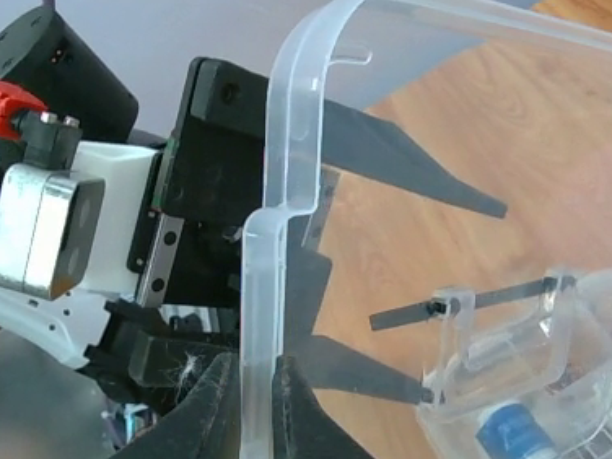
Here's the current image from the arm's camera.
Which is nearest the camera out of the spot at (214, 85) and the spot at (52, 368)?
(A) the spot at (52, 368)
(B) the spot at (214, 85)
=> (B)
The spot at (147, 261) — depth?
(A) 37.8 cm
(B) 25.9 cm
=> (B)
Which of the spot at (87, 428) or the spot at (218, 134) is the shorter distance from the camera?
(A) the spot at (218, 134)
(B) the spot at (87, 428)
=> (A)
